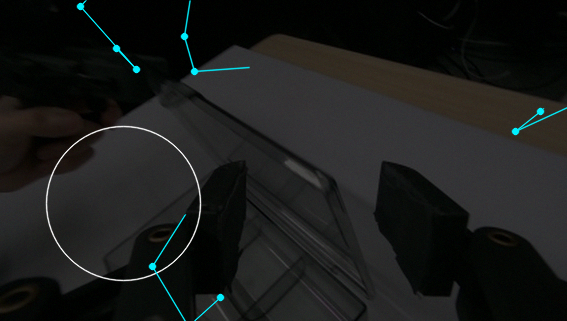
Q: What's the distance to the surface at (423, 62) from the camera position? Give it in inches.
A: 53.0 inches.
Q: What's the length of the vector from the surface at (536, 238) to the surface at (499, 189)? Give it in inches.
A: 1.8 inches.
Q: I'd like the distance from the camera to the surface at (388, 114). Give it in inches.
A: 13.3 inches.
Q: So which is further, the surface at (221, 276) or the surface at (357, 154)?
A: The surface at (357, 154).
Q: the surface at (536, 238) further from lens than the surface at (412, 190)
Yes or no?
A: Yes.
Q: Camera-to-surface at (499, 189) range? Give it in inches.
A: 9.5 inches.
